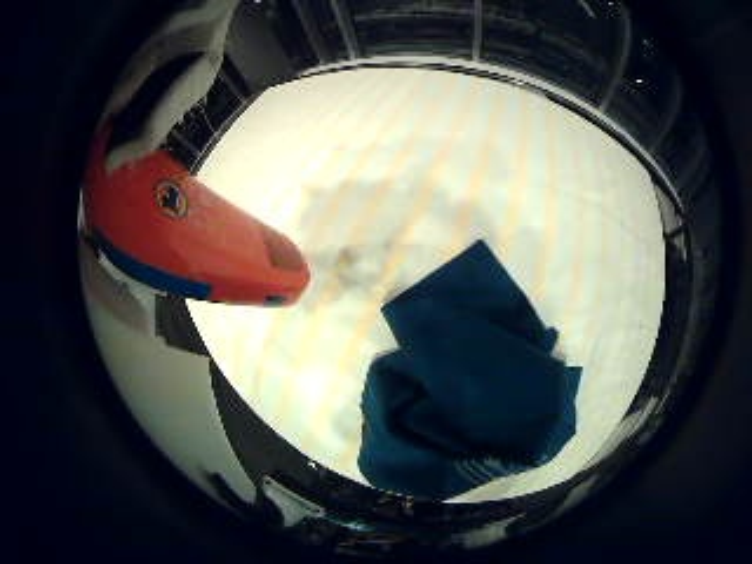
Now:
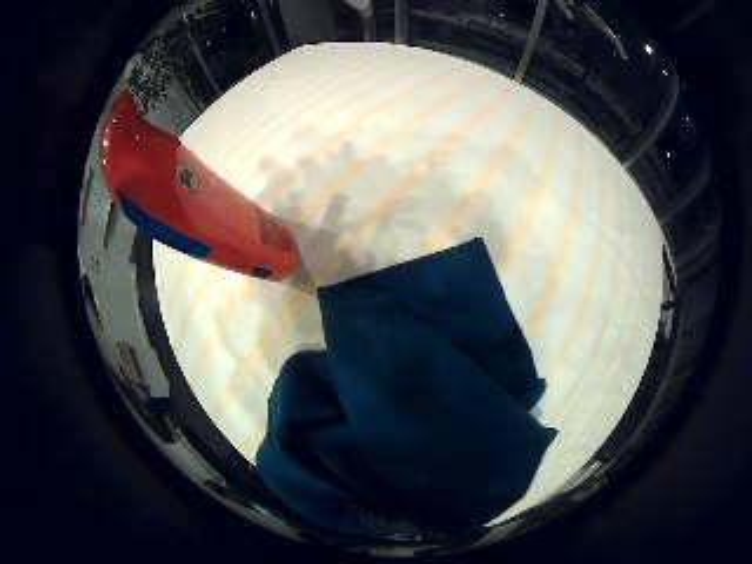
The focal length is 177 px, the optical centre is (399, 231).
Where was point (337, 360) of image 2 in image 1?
[410, 354]
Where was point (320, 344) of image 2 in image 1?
[392, 347]
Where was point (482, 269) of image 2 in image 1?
[488, 260]
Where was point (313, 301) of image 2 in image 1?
[376, 319]
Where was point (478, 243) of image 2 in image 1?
[481, 244]
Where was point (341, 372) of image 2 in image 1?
[417, 356]
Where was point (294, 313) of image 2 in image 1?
[364, 332]
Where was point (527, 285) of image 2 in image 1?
[526, 262]
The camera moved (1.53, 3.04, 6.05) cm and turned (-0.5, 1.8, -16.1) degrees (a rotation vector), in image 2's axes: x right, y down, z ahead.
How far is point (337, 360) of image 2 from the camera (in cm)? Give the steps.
Match in image 1: (410, 354)
Lens distortion: too large to triangulate
Depth by eye ~ 9.8 cm
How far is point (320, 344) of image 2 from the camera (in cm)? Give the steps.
Match in image 1: (392, 347)
Lens distortion: too large to triangulate
Depth by eye ~ 13.8 cm
